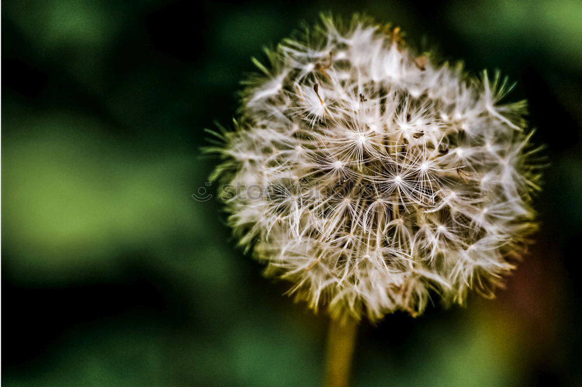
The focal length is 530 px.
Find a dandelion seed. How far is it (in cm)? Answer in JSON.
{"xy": [379, 173], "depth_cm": 6.8}
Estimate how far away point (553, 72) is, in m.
0.097
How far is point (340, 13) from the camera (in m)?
0.101
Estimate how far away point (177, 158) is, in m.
0.098
